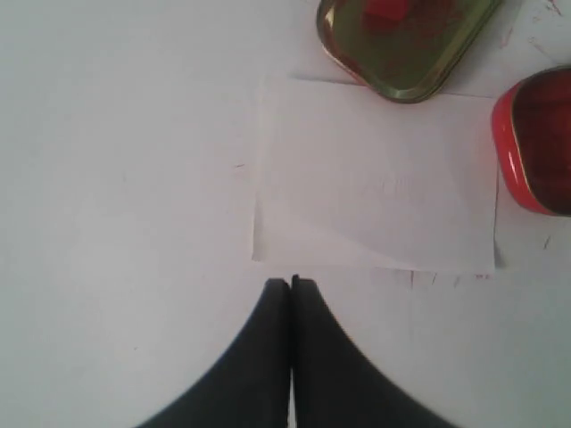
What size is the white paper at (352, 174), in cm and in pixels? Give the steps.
True size ~ 13.9 cm
Edge pixels: (259, 170), (495, 181)
Size in the image = sqrt((495 - 259)**2 + (181 - 170)**2) = 236 px
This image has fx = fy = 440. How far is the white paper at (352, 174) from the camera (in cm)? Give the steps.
Depth = focal length * true size / size in the image = 440 * 13.9 / 236 = 25.9 cm
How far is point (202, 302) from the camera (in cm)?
24.7
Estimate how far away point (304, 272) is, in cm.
25.1
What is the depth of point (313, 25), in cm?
25.9
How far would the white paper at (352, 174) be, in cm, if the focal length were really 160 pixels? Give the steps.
Depth = focal length * true size / size in the image = 160 * 13.9 / 236 = 9.4 cm
